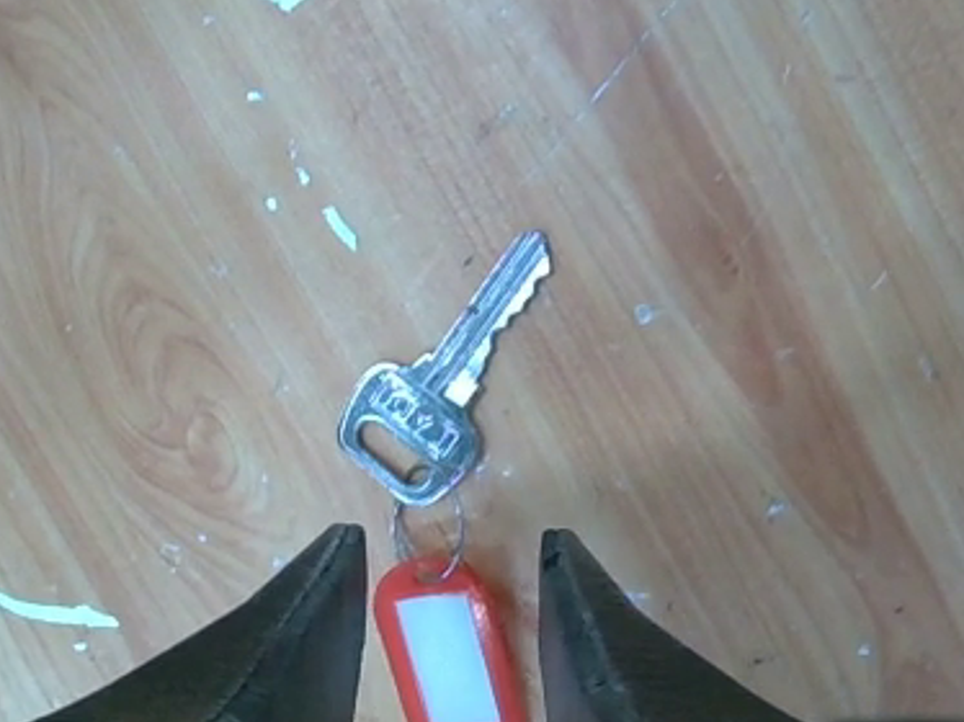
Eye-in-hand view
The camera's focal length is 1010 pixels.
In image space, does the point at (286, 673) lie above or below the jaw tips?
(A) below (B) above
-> (A) below
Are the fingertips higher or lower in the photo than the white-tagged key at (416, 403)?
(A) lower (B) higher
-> (A) lower
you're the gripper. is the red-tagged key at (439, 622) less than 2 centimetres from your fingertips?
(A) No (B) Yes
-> (A) No
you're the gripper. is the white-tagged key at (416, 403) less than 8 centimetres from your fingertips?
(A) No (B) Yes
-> (B) Yes
